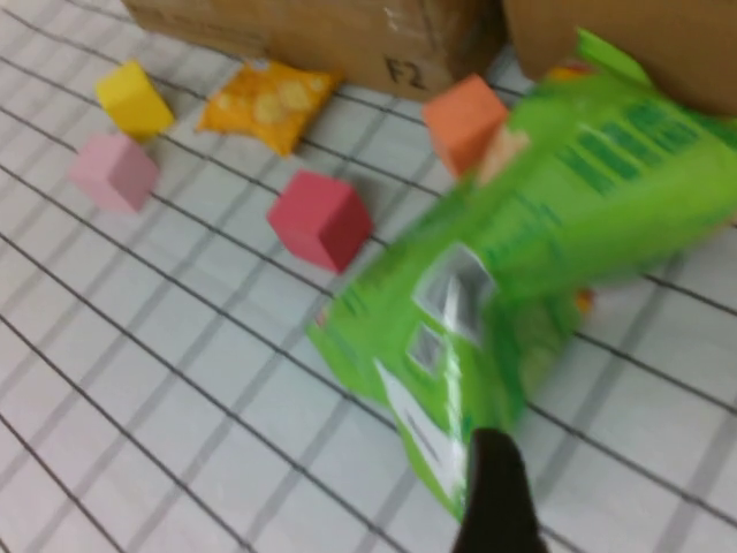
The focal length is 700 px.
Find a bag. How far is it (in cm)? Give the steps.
Pixel: (541, 219)
Edge pixels: (393, 412), (672, 101)
Apparent span = √((672 - 393)² + (412 - 101)²) = 418 px
True span ≈ 16.1 cm
Depth = focal length · true span / apparent span = 700 · 16.1 / 418 = 27.0 cm
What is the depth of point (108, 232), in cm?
44.4
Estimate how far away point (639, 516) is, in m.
0.266
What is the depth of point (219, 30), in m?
0.457
